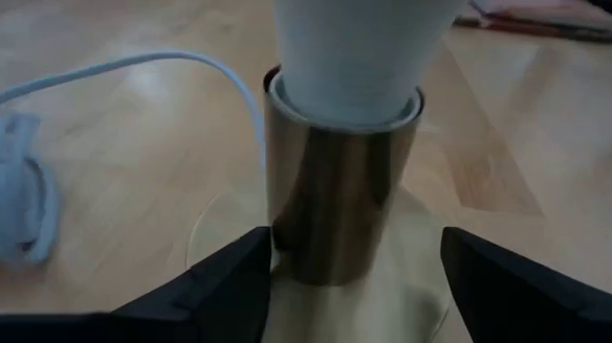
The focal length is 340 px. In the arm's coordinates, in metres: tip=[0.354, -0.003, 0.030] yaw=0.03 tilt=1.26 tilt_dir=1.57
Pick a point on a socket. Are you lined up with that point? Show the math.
Socket: at (340, 212)
Where the gripper would land if lowered vertically: (358, 241)
Offset right in the picture ≈ -0.008 m
Offset up in the picture ≈ -0.005 m, after correcting for the viewing angle (in raw pixels, the point is above the landing spot)
Picture right, in the arm's axes = (cos(yaw), sin(yaw)) = (cos(0.03), sin(0.03)) = (1.000, 0.030)
Picture up, in the arm's axes = (-sin(yaw), cos(yaw)) = (-0.030, 1.000)
Move = offset right · picture right + offset up · picture up = -0.008 · (1.000, 0.030) + (-0.005) · (-0.030, 1.000) = (-0.008, -0.005) m
New position = tip + move = (0.354, -0.003) + (-0.008, -0.005) = (0.346, -0.008) m
Length of the move = √((-0.008)² + (-0.005)²) = 0.009 m
Lined up (within 0.02 m)? 0.009 < 0.02, so yes
